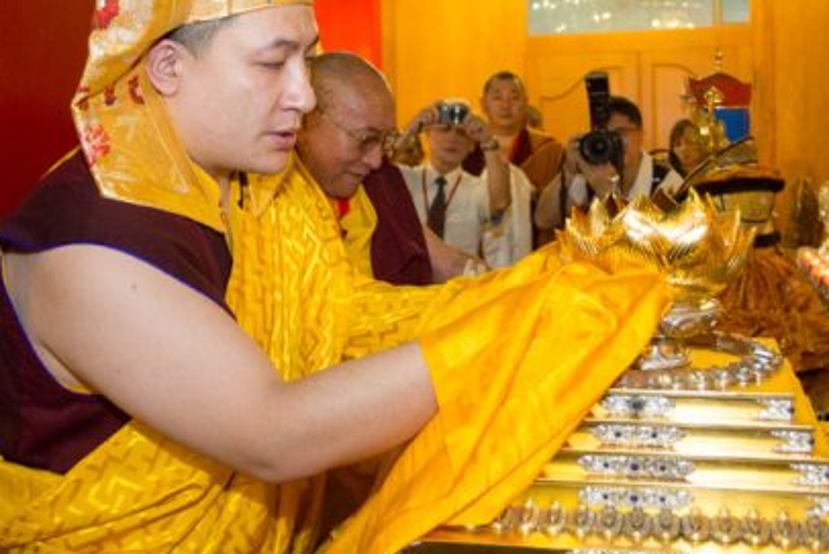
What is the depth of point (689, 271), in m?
1.310
